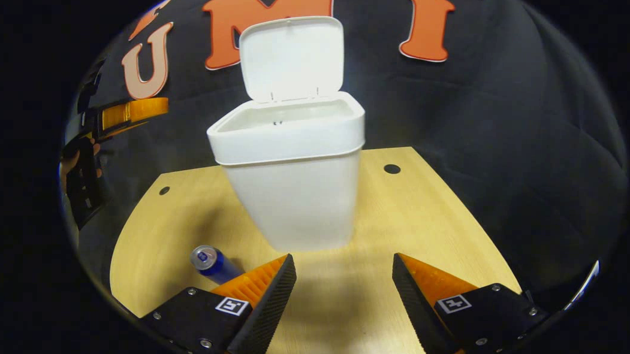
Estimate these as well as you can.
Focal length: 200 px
Operator: What's the distance to the blue pop can at [212, 262] from the camera position, in metres?
Robot: Along the camera's viewing axis, the blue pop can at [212, 262] is 0.221 meters out.
Operator: Tell me how far into the scene the spot at pixel [222, 142] sits, measured from the camera. Give it in metres.
Robot: Along the camera's viewing axis, the spot at pixel [222, 142] is 0.195 meters out.
Operator: In the actual world, the blue pop can at [212, 262] is how far from the spot at pixel [284, 64], in metres?
Robot: Taking depth into account, the blue pop can at [212, 262] and the spot at pixel [284, 64] are 0.380 meters apart.
Operator: The spot at pixel [275, 153] — depth, in metres?
Robot: The camera's distance to the spot at pixel [275, 153] comes out to 0.201 meters.
Operator: Quick one: depth of the spot at pixel [180, 175], in metres?
Robot: The spot at pixel [180, 175] appears at a camera distance of 0.652 meters.
Operator: Which has the larger distance to the camera, the spot at pixel [284, 64] or the spot at pixel [365, 61]?
Robot: As for the spot at pixel [284, 64] and the spot at pixel [365, 61], the farther away is the spot at pixel [365, 61].
Operator: How far is the spot at pixel [274, 223] from where the picture was taken, in metres?
Robot: In camera coordinates, the spot at pixel [274, 223] has a depth of 0.289 meters.
